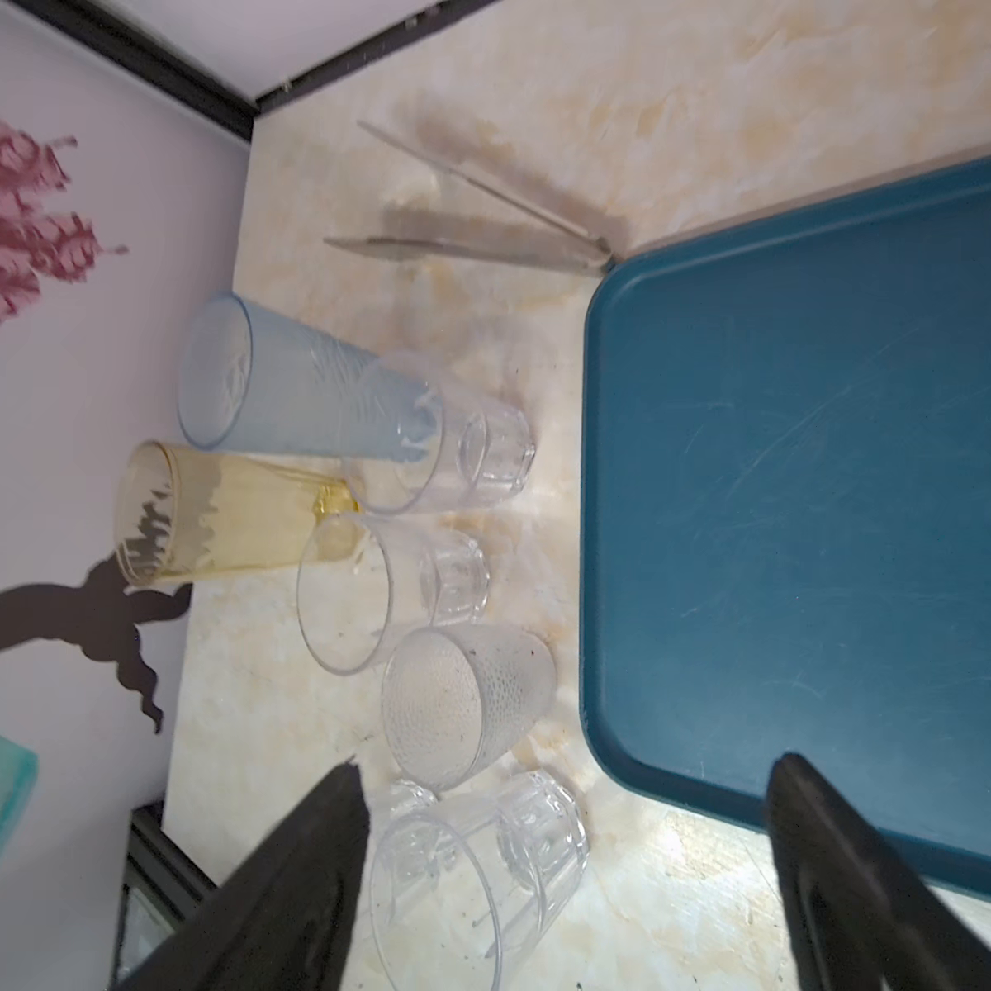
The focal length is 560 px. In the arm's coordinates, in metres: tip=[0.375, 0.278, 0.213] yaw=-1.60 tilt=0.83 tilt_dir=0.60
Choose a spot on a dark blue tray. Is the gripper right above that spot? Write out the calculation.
Dark blue tray: pixel (981, 414)
Spot straight below the gripper: (799, 663)
Error right in the image ≈ 0.077 m
Error up in the image ≈ 0.098 m
Image right, in the arm's axes = (cos(yaw), sin(yaw)) = (cos(-1.60), sin(-1.60)) = (-0.029, -1.000)
Image up, in the arm's axes = (-sin(yaw), cos(yaw)) = (1.000, -0.029)
Move = error right * image right + error up * image up = 0.077 * (-0.029, -1.000) + 0.098 * (1.000, -0.029) = (0.096, -0.080) m
Target = tip + move = (0.375, 0.278) + (0.096, -0.080) = (0.471, 0.198) m
Distance to move = sqrt(0.096^2 + (-0.080)^2) = 0.125 m
Lined up (within 0.02 m)? 0.125 >= 0.02, so no
